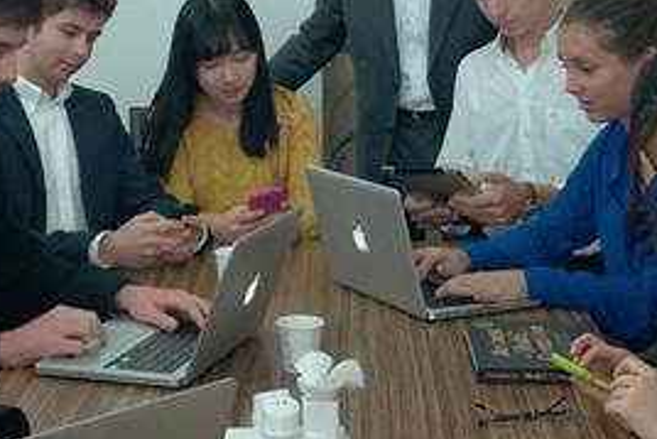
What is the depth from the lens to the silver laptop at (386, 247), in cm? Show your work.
Edges: (309, 168), (487, 315)
True size across the line of sight ≈ 39.1 cm
Size in the image = sqrt((487 - 309)^2 + (315 - 168)^2) = 231 px
Focal length ≈ 1430 px
Depth = focal length * true size / size in the image = 1430 * 39.1 / 231 = 242.0 cm
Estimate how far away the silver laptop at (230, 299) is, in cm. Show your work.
Edges: (38, 373), (298, 213)
True size across the line of sight ≈ 45.0 cm
Size in the image = sqrt((298 - 38)^2 + (373 - 213)^2) = 305 px
Depth = focal length * true size / size in the image = 1430 * 45.0 / 305 = 211.0 cm
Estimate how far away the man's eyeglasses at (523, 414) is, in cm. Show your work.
Edges: (475, 415), (574, 408)
True size across the line of sight ≈ 13.0 cm
Size in the image = sqrt((574 - 475)^2 + (415 - 408)^2) = 99 px
Depth = focal length * true size / size in the image = 1430 * 13.0 / 99 = 187.8 cm
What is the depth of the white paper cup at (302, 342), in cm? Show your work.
Edges: (289, 313), (289, 373)
True size across the line of sight ≈ 8.7 cm
Size in the image = 373 - 313 = 60 px
Depth = focal length * true size / size in the image = 1430 * 8.7 / 60 = 207.3 cm
